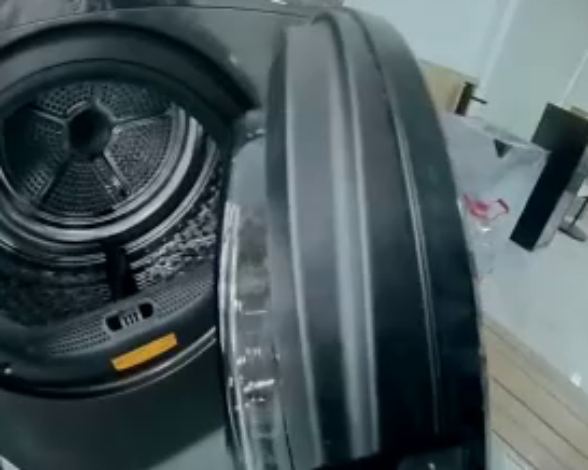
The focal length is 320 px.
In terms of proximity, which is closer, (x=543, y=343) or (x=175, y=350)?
(x=175, y=350)

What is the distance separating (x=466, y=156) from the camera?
131.4cm

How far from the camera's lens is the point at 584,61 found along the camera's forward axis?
7.459 feet

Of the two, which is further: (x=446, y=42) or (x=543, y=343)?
(x=446, y=42)

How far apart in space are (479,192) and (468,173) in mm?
108

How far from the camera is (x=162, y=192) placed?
0.901 meters

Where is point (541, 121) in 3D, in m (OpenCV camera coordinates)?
(1.574, -0.910, 1.855)

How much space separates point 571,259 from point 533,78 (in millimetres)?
1543

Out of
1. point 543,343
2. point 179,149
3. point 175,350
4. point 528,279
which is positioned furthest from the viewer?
point 528,279

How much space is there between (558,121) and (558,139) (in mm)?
121

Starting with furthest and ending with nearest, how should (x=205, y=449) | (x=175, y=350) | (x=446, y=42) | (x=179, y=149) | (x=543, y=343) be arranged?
1. (x=446, y=42)
2. (x=543, y=343)
3. (x=179, y=149)
4. (x=205, y=449)
5. (x=175, y=350)

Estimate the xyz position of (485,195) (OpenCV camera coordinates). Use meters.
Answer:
(0.777, -0.211, 1.247)

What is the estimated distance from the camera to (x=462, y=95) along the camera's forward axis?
1566 millimetres

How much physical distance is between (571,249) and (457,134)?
199.5 centimetres

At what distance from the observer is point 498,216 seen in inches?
41.84

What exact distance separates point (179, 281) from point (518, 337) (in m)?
1.443

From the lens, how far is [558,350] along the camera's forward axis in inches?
45.31

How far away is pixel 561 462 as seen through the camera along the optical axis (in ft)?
1.802

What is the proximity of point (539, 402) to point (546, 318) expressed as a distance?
83.2 cm

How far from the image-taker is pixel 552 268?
1876 millimetres

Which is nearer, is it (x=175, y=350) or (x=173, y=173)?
(x=175, y=350)

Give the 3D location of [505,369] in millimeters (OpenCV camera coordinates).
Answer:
(735, 463, 920)

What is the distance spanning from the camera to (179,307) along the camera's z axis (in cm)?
54.4
